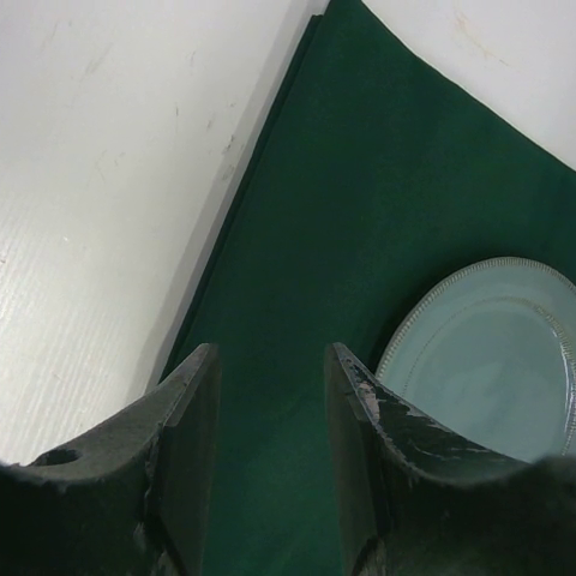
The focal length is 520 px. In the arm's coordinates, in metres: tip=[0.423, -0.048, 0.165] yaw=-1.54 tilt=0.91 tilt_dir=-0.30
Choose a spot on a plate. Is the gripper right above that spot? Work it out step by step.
Plate: pixel (493, 360)
Spot straight below the gripper: (170, 313)
Gap right in the picture: about 0.226 m
Gap up in the picture: about -0.042 m
Picture right, in the arm's axes = (cos(yaw), sin(yaw)) = (cos(-1.54), sin(-1.54)) = (0.031, -1.000)
Picture up, in the arm's axes = (-sin(yaw), cos(yaw)) = (1.000, 0.031)
Move = gap right * picture right + gap up * picture up = 0.226 * (0.031, -1.000) + (-0.042) * (1.000, 0.031) = (-0.035, -0.227) m
Goal = tip + move = (0.423, -0.048) + (-0.035, -0.227) = (0.388, -0.275) m
Distance to move = sqrt((-0.035)^2 + (-0.227)^2) = 0.230 m
Lined up (within 0.02 m)? 0.230 >= 0.02, so no
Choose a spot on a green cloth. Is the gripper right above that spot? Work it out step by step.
Green cloth: pixel (399, 186)
Spot straight below the gripper: (170, 313)
Gap right in the picture: about 0.146 m
Gap up in the picture: about 0.077 m
Picture right, in the arm's axes = (cos(yaw), sin(yaw)) = (cos(-1.54), sin(-1.54)) = (0.031, -1.000)
Picture up, in the arm's axes = (-sin(yaw), cos(yaw)) = (1.000, 0.031)
Move = gap right * picture right + gap up * picture up = 0.146 * (0.031, -1.000) + 0.077 * (1.000, 0.031) = (0.082, -0.144) m
Goal = tip + move = (0.423, -0.048) + (0.082, -0.144) = (0.505, -0.192) m
Distance to move = sqrt(0.082^2 + (-0.144)^2) = 0.166 m
Lined up (within 0.02 m)? 0.166 >= 0.02, so no
